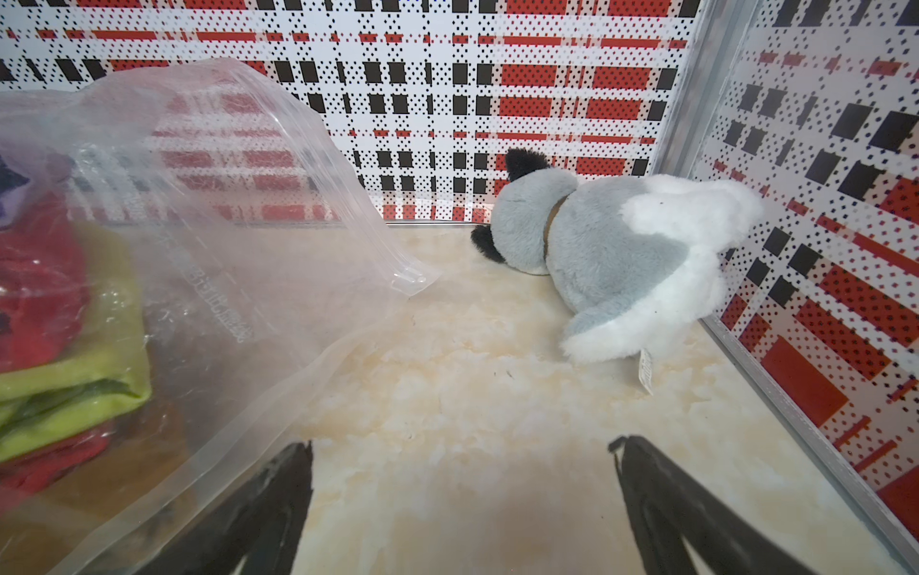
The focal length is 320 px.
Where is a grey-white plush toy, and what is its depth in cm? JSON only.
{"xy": [627, 238], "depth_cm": 21.9}
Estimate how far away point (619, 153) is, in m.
0.451
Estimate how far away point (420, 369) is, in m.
0.264
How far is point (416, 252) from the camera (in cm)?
40.8
